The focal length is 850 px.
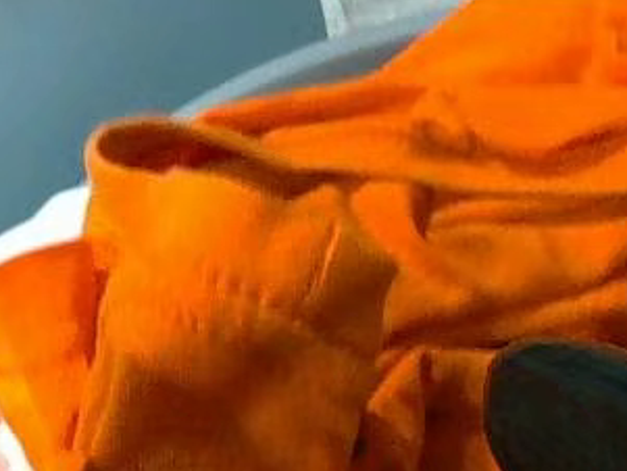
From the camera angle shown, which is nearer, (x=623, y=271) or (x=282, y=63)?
(x=623, y=271)

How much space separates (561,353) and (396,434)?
52mm

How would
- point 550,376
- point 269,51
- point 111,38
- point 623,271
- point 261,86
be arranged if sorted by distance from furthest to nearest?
point 269,51 > point 111,38 > point 261,86 > point 623,271 > point 550,376

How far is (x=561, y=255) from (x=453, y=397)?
0.048 metres

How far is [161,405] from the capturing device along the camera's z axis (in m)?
0.096

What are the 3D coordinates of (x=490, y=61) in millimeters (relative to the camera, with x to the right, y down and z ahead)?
(48, -48, 251)

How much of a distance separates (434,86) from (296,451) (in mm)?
145

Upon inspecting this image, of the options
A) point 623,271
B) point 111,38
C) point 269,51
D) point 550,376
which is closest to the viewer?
point 550,376

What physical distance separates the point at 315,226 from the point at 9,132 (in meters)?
0.251

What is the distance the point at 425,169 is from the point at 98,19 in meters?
0.182

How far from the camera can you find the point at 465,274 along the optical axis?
0.183 meters

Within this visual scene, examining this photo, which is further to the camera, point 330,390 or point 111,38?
point 111,38

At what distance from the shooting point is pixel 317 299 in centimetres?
9.8

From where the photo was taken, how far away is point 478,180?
20.1cm

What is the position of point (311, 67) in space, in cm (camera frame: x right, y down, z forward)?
(-0.1, -5.5, 29.2)

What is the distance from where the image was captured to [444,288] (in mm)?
177

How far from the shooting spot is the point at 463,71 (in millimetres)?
247

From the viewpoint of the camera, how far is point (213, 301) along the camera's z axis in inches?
3.76

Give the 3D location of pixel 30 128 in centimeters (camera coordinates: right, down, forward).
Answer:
(-11.0, -4.2, 32.2)

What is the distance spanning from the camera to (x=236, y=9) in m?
0.371

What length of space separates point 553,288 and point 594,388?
107 millimetres

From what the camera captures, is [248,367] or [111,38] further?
[111,38]

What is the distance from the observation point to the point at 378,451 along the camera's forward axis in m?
0.136
